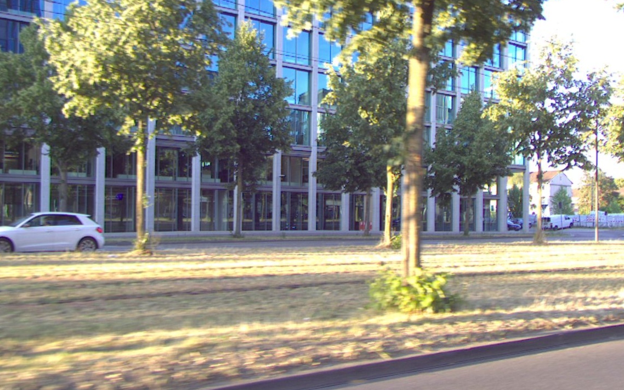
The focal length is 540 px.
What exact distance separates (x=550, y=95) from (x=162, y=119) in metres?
19.9

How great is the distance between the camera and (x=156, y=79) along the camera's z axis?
16.2 m

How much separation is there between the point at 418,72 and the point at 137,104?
10.5 m

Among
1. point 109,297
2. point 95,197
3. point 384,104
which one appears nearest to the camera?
point 109,297

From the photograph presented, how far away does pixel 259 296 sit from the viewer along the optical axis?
27.1ft

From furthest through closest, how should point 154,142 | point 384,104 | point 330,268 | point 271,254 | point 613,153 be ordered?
point 154,142 > point 613,153 > point 384,104 > point 271,254 > point 330,268

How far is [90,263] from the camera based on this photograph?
1189cm

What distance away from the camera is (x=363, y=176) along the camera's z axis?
37666mm

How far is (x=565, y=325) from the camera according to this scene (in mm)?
6734

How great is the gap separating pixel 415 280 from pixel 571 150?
2545cm

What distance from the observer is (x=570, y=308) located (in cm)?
745

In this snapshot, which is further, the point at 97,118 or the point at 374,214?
the point at 374,214

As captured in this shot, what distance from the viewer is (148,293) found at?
26.9ft

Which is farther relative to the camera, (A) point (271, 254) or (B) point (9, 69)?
(B) point (9, 69)

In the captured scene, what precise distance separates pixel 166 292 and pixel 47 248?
916cm

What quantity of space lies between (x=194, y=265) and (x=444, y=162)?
35.5m

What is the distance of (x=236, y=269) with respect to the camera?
11630 mm

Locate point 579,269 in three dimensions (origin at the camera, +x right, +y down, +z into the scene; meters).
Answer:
(6.36, 1.74, 13.65)

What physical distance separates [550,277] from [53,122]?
25.8 metres

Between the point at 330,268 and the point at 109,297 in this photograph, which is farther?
the point at 330,268

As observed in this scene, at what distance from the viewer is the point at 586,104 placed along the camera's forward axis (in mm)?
27374

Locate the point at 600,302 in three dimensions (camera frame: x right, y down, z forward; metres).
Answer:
(3.98, 1.44, 7.96)

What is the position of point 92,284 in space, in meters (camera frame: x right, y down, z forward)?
(-3.77, 1.48, 8.92)
